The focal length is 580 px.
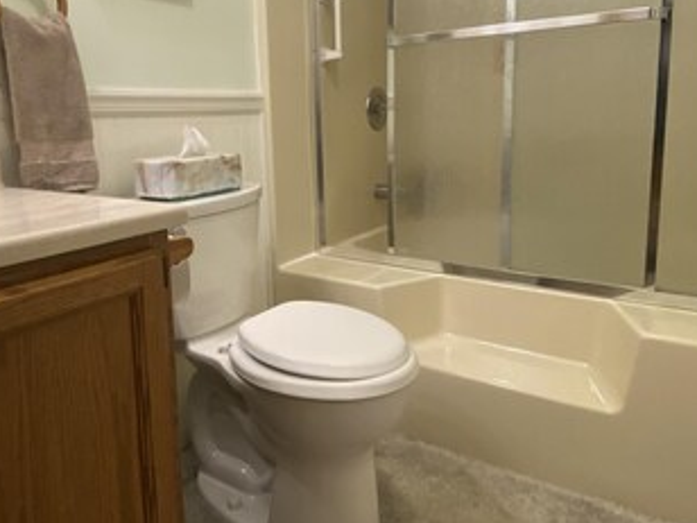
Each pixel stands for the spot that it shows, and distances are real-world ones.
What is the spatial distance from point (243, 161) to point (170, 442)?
0.99m

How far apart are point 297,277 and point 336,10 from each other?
898mm

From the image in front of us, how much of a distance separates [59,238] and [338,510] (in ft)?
2.76

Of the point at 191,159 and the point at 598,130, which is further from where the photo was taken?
the point at 598,130

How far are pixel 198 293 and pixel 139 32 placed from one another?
64 centimetres

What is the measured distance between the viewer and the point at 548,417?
150 cm

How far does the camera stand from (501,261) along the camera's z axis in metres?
1.92

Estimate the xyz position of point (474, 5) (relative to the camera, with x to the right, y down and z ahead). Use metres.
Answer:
(0.39, -0.82, 1.82)

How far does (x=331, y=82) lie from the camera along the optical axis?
198 cm

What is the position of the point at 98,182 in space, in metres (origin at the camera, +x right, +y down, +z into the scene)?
(-0.54, -0.17, 1.18)

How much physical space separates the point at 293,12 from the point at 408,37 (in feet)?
1.37

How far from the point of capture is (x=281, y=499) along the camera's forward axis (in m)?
1.27

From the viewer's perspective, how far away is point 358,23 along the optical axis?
2.07 metres

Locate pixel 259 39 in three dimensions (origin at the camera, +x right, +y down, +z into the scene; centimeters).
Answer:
(-28, -68, 168)

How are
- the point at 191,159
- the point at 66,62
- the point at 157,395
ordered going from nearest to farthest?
1. the point at 157,395
2. the point at 66,62
3. the point at 191,159

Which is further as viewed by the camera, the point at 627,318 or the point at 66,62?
the point at 627,318

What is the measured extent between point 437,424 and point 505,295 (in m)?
0.42

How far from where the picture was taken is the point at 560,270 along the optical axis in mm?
1839

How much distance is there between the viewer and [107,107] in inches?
49.3

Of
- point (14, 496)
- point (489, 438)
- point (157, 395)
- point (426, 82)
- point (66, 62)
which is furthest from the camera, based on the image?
point (426, 82)

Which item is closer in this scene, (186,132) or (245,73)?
(186,132)

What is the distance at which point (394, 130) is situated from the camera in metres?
2.04

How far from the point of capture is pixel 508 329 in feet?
5.82
